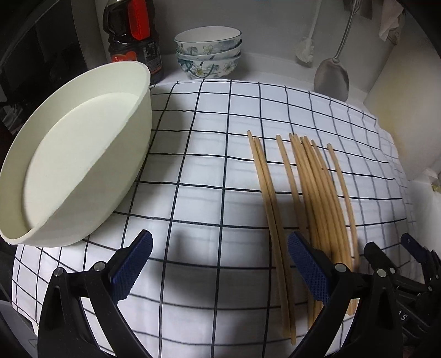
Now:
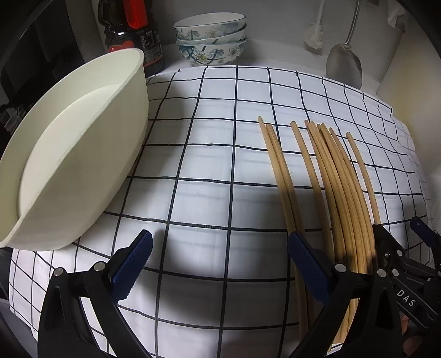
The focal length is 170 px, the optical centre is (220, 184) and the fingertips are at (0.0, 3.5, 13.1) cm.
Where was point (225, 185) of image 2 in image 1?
[218, 190]
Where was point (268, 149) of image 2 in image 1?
[254, 159]
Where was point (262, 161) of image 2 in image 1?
[249, 170]
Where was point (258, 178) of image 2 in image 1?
[246, 185]
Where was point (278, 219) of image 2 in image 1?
[261, 218]
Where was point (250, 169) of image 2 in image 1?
[239, 177]
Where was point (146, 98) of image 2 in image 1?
[151, 110]
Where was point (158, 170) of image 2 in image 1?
[161, 176]
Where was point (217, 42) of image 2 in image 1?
[214, 58]
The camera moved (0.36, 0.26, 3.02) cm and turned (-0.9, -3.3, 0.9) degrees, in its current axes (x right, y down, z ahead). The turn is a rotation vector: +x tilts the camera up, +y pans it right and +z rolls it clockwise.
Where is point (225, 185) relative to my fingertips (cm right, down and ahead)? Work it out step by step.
Match in image 1: (218, 190)
Lens distortion: small
Without the rotation = (218, 190) rotated by (0.9, 3.3, -0.9) degrees = (228, 187)
Parallax in x = 228 - 225 = 3 px, too small to triangulate
Estimated depth ≈ 14.2 cm
Right of the camera = (x - centre x) × depth / focal length = (225 - 220) × 14.2 / 170 = 0.4 cm
Down from the camera = (y - centre y) × depth / focal length = (185 - 184) × 14.2 / 170 = 0.1 cm
Offset = (right, down, depth) - fingertips = (0.4, 0.1, 14.2) - (0.0, 3.5, 13.1) = (0.4, -3.4, 1.1) cm
Between the fingers? no
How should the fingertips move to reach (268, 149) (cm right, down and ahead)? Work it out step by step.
Match in image 1: (254, 159)
Lens distortion: small
Without the rotation = (254, 159) rotated by (0.9, 3.3, -0.9) degrees = (264, 155)
Parallax in y = 155 - 149 = 6 px, too small to triangulate
Estimated depth ≈ 15.9 cm
Right of the camera ≈ 4.7 cm
Down from the camera ≈ -3.4 cm
Offset = (right, down, depth) - fingertips = (4.7, -3.4, 15.9) - (0.0, 3.5, 13.1) = (4.7, -6.9, 2.8) cm
Between the fingers? no
